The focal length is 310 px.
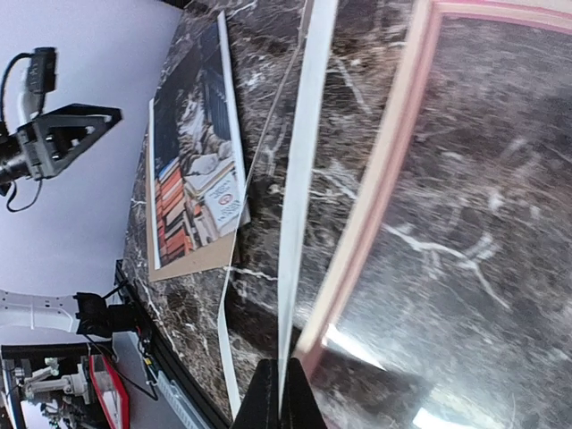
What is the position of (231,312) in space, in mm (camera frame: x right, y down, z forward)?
(-58, 124, 375)

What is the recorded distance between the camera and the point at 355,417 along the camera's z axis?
0.24m

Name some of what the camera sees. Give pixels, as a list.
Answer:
- mat [299,206]

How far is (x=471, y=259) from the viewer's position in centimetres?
18.7

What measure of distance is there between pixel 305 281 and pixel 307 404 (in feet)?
0.76

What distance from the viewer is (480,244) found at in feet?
0.60

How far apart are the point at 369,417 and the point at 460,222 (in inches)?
7.36

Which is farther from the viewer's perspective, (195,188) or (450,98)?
(195,188)

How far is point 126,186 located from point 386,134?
68.7cm

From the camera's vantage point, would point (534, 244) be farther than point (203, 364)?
No

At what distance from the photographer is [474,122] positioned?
19.0 centimetres

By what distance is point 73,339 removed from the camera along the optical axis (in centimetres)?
71.1

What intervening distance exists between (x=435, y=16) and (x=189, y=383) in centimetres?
58.9

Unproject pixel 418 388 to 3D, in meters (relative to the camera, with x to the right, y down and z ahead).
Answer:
(0.113, 0.139, 0.201)

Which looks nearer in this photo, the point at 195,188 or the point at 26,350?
the point at 195,188

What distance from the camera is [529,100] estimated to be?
0.516ft

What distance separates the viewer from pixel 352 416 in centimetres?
23.8

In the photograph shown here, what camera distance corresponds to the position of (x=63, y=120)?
252 millimetres
